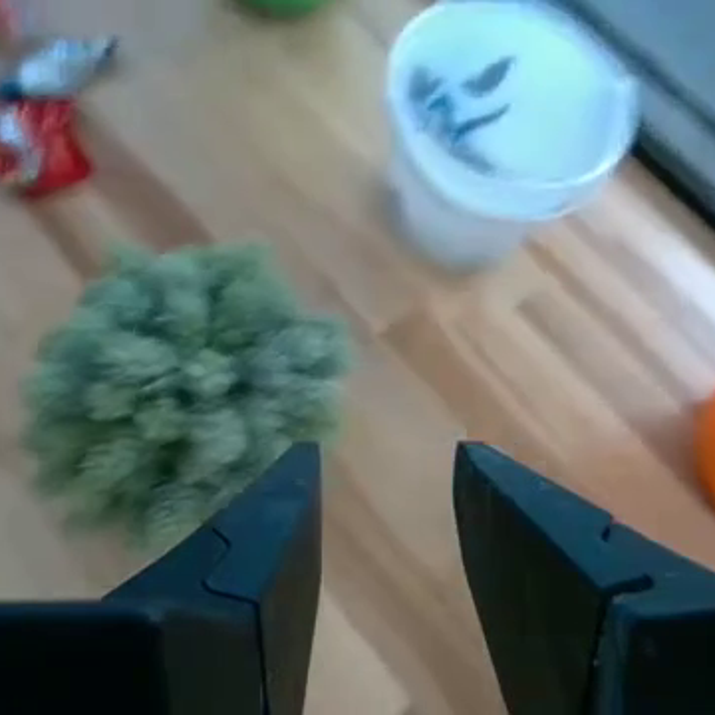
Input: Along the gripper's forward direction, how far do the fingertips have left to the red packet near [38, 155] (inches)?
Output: 13.9
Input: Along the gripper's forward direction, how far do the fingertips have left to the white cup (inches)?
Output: 14.5
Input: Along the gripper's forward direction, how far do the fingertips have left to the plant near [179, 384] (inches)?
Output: 5.6
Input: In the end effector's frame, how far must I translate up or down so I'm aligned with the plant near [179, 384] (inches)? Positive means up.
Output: -1.8
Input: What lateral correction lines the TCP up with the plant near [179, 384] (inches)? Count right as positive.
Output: -2.9
